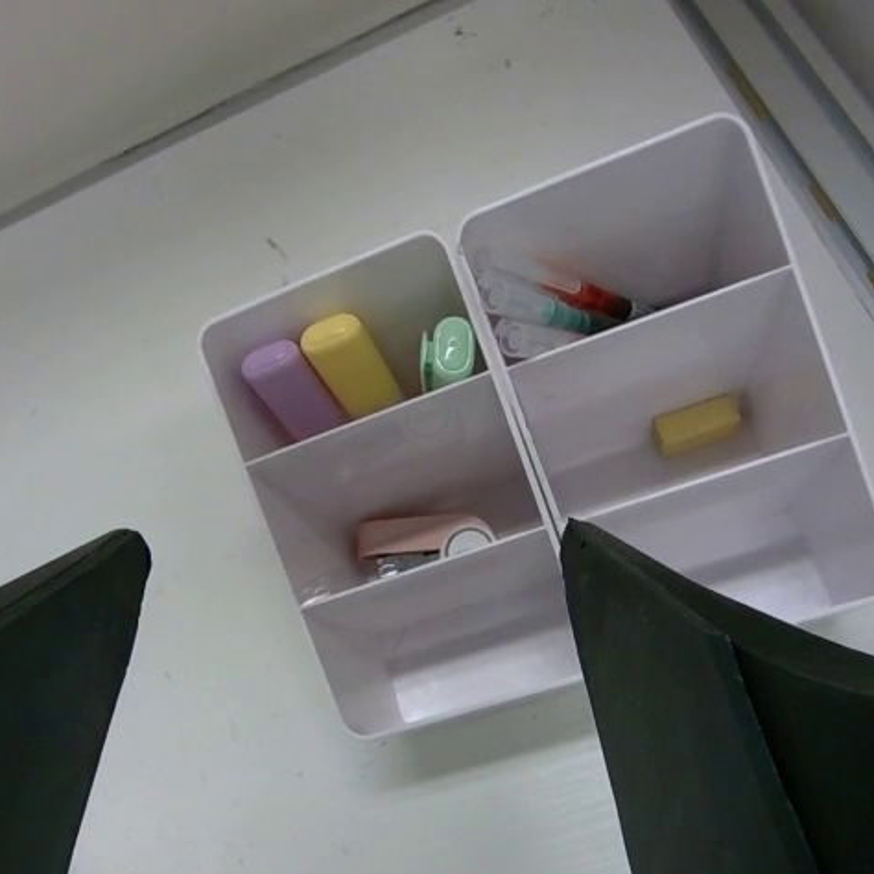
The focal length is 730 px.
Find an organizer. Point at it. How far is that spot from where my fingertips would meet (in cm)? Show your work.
Where the fingertips would meet: pixel (352, 542), depth ≈ 14.9 cm
Organizer: pixel (766, 515), depth ≈ 27.5 cm
Forward = object depth - fingertip depth = 27.5 - 14.9 = 12.6 cm
Right of the fingertips ≈ 15.3 cm
Down from the fingertips ≈ 0.6 cm
Total distance = √(forward² + right² + down²) = √(12.6² + 15.3² + 0.6²) = 19.8 cm
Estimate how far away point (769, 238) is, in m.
0.229
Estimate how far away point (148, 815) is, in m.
0.346
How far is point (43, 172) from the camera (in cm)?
52.3
